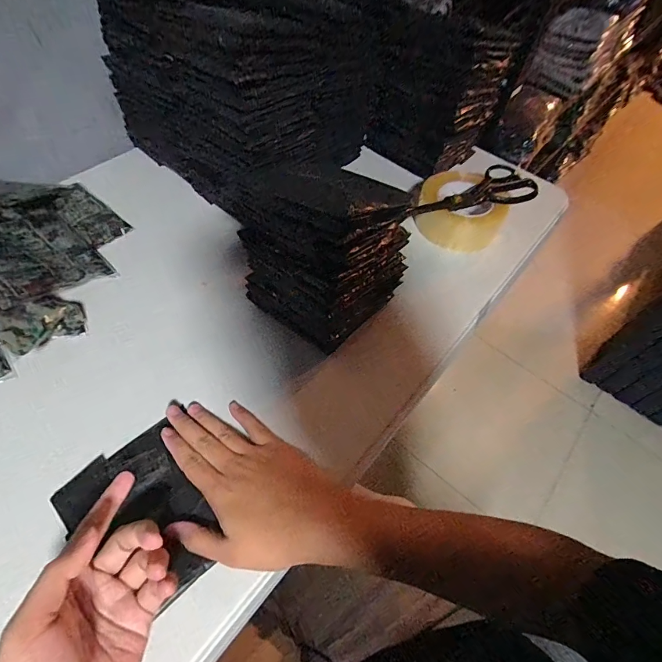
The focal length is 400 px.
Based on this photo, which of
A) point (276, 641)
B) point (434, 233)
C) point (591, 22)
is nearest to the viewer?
point (276, 641)

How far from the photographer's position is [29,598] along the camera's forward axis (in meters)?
0.241

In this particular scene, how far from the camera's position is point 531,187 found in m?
0.589

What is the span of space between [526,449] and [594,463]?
0.191 metres

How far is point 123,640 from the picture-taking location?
10.93 inches

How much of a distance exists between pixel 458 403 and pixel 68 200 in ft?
3.955

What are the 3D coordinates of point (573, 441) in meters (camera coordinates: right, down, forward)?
(0.751, 0.343, 1.238)

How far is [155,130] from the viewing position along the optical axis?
580 mm

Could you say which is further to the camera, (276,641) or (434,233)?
(434,233)

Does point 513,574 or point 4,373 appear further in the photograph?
point 4,373

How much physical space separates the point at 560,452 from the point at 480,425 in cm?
24.5

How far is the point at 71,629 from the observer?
10.01 inches

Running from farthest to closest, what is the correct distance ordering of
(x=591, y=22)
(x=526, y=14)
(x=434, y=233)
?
(x=591, y=22)
(x=526, y=14)
(x=434, y=233)

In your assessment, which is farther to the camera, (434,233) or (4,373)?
(434,233)

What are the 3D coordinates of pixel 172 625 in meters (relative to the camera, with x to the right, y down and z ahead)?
(-0.189, 0.351, 0.476)

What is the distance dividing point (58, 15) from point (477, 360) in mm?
1228

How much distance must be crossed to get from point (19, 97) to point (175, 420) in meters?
0.478

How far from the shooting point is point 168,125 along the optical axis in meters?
0.558

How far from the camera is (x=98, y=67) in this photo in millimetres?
555

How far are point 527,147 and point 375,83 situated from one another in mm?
399

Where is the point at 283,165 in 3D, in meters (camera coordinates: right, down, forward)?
(-0.063, -0.216, 0.522)

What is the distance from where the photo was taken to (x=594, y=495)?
1246mm

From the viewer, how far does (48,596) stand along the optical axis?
24.6cm
